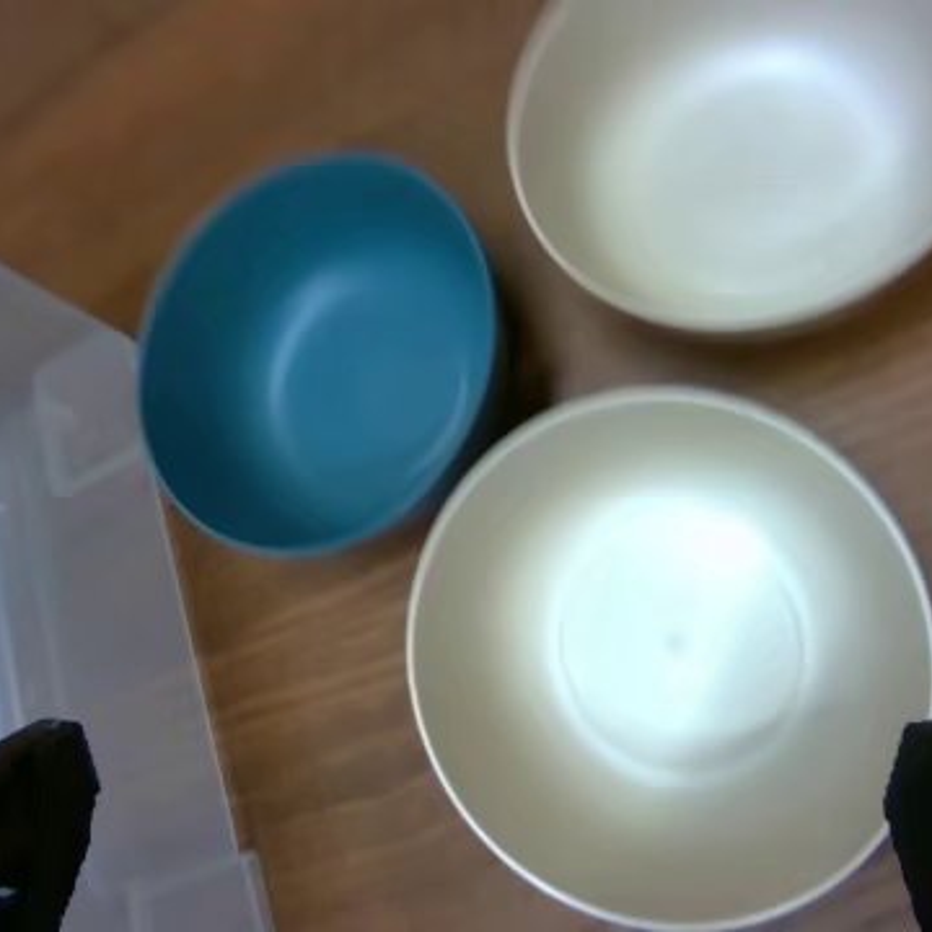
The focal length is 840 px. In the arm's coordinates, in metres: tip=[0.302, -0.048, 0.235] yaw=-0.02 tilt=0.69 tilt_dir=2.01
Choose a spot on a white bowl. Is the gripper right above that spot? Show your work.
White bowl: at (674, 671)
Going straight down, the gripper lands at: (704, 662)
Gap right in the image ≈ -0.012 m
Gap up in the image ≈ -0.004 m
Image right, in the arm's axes = (cos(yaw), sin(yaw)) = (cos(-0.02), sin(-0.02)) = (1.000, -0.020)
Image up, in the arm's axes = (-sin(yaw), cos(yaw)) = (0.020, 1.000)
Move = gap right × image right + gap up × image up = -0.012 × (1.000, -0.020) + (-0.004) × (0.020, 1.000) = (-0.012, -0.004) m
Target = tip + move = (0.302, -0.048) + (-0.012, -0.004) = (0.290, -0.052) m
Length of the move = √((-0.012)² + (-0.004)²) = 0.013 m
Lined up (within 0.02 m)? 0.013 < 0.02, so yes
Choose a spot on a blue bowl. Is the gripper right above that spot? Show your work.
Blue bowl: at (322, 319)
Going straight down, the gripper lands at: (704, 662)
Gap right in the image ≈ -0.174 m
Gap up in the image ≈ 0.158 m
Image right, in the arm's axes = (cos(yaw), sin(yaw)) = (cos(-0.02), sin(-0.02)) = (1.000, -0.020)
Image up, in the arm's axes = (-sin(yaw), cos(yaw)) = (0.020, 1.000)
Move = gap right × image right + gap up × image up = -0.174 × (1.000, -0.020) + 0.158 × (0.020, 1.000) = (-0.171, 0.161) m
Target = tip + move = (0.302, -0.048) + (-0.171, 0.161) = (0.131, 0.113) m
Length of the move = √((-0.171)² + 0.161²) = 0.235 m
Lined up (within 0.02 m)? 0.235 ≥ 0.02, so no
